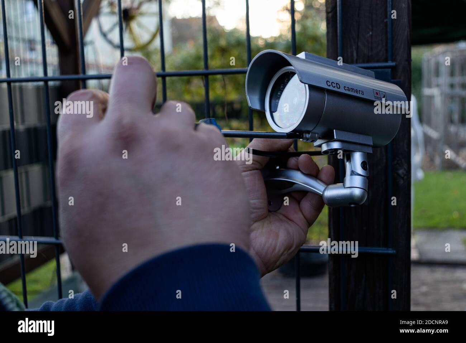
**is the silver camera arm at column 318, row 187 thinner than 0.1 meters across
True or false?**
True

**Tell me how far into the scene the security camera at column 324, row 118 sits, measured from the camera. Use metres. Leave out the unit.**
0.54

